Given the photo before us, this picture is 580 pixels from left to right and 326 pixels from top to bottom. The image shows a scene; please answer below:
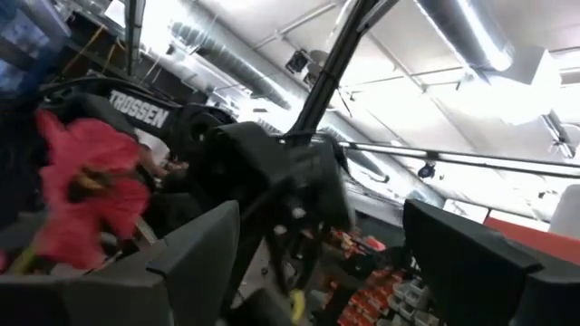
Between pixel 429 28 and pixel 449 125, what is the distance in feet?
5.248

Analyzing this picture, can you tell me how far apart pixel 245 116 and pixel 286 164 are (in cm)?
518.3

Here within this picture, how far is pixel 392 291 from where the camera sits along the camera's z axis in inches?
122.18

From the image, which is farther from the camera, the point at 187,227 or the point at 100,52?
the point at 100,52

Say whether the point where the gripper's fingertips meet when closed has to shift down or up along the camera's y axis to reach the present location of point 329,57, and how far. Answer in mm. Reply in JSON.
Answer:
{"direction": "up", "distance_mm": 229}

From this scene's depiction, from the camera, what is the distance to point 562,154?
3135 millimetres

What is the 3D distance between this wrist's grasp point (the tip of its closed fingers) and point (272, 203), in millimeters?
73

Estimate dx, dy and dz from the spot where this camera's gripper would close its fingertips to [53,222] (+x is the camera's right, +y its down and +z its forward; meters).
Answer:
(-0.112, 0.005, 0.015)

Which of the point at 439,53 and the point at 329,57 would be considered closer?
the point at 329,57

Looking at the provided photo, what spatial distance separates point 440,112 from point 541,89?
1534mm

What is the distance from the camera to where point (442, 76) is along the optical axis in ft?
9.561

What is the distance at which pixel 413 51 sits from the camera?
2779mm

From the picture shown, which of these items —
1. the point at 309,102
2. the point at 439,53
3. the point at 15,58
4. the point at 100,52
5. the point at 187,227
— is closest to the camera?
the point at 187,227

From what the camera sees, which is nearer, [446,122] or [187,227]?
[187,227]

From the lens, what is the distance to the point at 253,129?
0.628ft

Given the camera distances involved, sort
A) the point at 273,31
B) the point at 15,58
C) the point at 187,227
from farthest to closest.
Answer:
the point at 273,31, the point at 15,58, the point at 187,227

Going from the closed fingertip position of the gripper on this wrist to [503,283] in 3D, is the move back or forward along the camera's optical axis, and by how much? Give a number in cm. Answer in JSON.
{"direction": "back", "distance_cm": 4.7}

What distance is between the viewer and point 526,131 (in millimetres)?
3131

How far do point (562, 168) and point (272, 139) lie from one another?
2.593 metres

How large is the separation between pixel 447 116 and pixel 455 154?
3.210ft

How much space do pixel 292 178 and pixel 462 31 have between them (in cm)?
208.2

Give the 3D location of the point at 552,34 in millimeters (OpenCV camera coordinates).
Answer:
(1800, -908, 2016)

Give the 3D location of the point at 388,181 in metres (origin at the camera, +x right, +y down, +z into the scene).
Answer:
(1.728, 0.283, 5.293)

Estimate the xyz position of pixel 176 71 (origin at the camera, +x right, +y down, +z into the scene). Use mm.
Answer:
(-2032, -1644, 5114)

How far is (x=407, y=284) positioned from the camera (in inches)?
117.44

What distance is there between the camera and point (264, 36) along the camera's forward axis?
3.746m

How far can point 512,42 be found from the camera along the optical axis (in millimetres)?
2191
